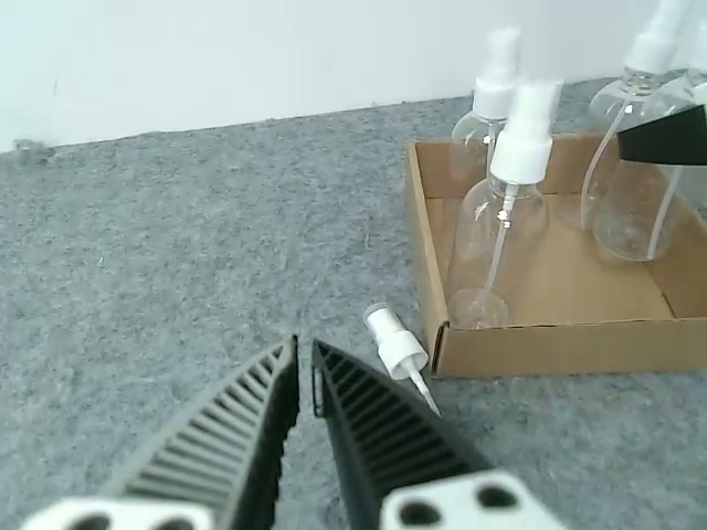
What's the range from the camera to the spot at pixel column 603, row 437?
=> I'd estimate 23.3 cm.
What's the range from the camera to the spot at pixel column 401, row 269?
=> I'd estimate 30.8 cm.
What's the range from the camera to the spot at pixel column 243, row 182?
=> I'd estimate 37.1 cm.
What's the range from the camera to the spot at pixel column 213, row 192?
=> I'd estimate 36.5 cm.
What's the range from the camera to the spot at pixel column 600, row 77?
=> I'd estimate 50.0 cm.
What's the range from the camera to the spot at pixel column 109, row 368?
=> I'd estimate 27.1 cm.
